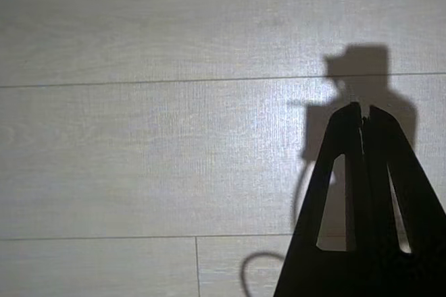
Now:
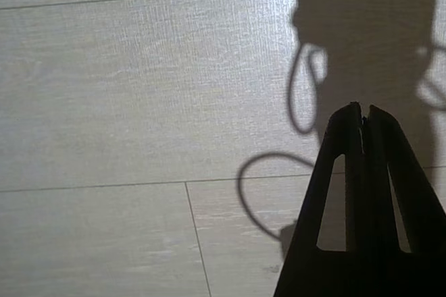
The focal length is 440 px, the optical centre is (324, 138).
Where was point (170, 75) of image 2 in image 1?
[197, 142]
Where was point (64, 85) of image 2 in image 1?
[109, 146]
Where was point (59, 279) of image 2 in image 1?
out of view
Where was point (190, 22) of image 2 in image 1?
[219, 101]
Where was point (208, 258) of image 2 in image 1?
out of view
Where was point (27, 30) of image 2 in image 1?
[89, 101]
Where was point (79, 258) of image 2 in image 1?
out of view
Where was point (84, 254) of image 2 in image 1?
out of view
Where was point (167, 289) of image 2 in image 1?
out of view
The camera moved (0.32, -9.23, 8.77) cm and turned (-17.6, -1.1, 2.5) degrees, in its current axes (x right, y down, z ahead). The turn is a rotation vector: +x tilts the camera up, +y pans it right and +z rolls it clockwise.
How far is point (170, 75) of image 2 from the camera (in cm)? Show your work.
In image 1: (197, 142)
Lens distortion: small
Corrected for the turn = (197, 142) rotated by (17.6, 1.1, -2.5) degrees = (198, 9)
Parallax in y = 9 − 75 = -66 px
Pixels from centre = 9 − 138 = -129 px
Depth = (focal length × move down − pixels from centre × move ahead) ÷ parallax = (440 × (-9.23) − (-129) × 8.77) ÷ (-66) = (-4061.2 − (-1131.33)) ÷ (-66) = -2929.87 ÷ (-66) = 44.4 cm
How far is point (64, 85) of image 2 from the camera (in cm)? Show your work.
In image 1: (109, 146)
Lens distortion: small
Corrected for the turn = (109, 146) rotated by (17.6, 1.1, -2.5) degrees = (109, 18)
Parallax in y = 18 − 85 = -67 px
Pixels from centre = 18 − 138 = -120 px
Depth = (focal length × move down − pixels from centre × move ahead) ÷ parallax = (440 × (-9.23) − (-120) × 8.77) ÷ (-67) = (-4061.2 − (-1052.4)) ÷ (-67) = -3008.8 ÷ (-67) = 44.9 cm
